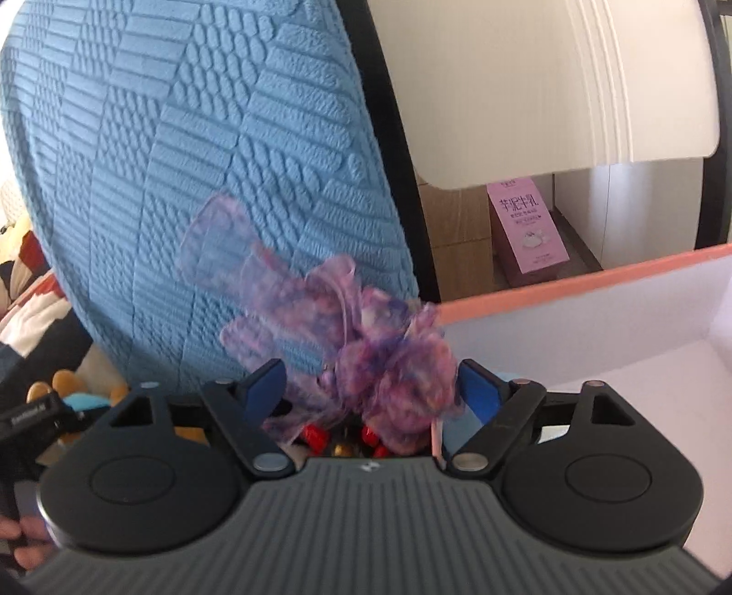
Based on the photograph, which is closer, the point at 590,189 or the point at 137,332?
the point at 137,332

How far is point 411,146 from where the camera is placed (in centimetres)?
19.1

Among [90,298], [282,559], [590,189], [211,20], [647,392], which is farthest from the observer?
[590,189]

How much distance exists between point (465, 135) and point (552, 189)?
3.265 ft

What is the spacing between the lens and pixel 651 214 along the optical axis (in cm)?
45.4

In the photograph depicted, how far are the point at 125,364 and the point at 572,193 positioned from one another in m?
1.085

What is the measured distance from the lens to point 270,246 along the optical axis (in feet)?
0.616

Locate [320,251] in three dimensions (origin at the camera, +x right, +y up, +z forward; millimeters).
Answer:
(-29, 17, 182)

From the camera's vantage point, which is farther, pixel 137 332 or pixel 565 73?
pixel 137 332

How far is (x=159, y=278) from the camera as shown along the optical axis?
223mm

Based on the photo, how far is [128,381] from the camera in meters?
0.308

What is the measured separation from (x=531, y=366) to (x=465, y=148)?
170 mm

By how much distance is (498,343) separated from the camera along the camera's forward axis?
0.221 metres

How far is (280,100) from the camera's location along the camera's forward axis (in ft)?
0.460

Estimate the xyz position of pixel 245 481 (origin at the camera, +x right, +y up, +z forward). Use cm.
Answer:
(-2.3, -3.7, 5.1)

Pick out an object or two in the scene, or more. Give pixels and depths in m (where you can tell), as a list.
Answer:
- cardboard box [594,336]: 0.220 m
- purple mesh pouch [367,348]
- pink carton [526,229]: 0.809 m

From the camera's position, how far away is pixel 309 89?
13.4 centimetres

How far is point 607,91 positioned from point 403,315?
201 millimetres
